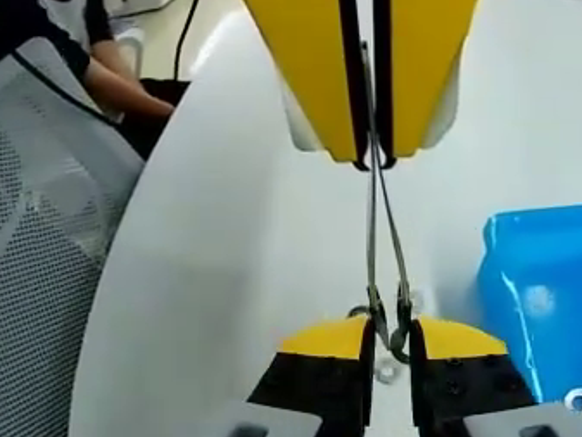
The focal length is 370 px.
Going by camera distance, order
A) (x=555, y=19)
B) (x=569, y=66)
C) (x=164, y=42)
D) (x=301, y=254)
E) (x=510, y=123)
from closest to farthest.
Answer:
(x=301, y=254) < (x=510, y=123) < (x=569, y=66) < (x=555, y=19) < (x=164, y=42)

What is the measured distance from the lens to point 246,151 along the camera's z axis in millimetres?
313

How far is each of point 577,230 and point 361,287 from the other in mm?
138

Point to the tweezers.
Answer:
(380, 234)

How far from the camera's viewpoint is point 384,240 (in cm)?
23.7

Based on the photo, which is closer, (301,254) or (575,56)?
(301,254)

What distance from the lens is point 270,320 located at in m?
0.22

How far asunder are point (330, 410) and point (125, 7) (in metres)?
3.84

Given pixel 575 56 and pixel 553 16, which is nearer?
pixel 575 56

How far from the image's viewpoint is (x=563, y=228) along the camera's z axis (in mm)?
169

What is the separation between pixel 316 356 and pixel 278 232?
0.17m

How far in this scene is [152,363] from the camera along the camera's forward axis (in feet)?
0.69

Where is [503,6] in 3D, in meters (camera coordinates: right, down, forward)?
(0.338, -0.352, 0.454)

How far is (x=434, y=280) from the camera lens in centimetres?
21.3

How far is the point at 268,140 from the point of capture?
316 millimetres

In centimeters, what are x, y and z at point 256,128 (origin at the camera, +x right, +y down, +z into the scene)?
(-3.4, -8.0, 32.9)

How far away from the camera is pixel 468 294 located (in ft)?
0.66

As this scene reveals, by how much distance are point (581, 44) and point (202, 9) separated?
113.23 inches
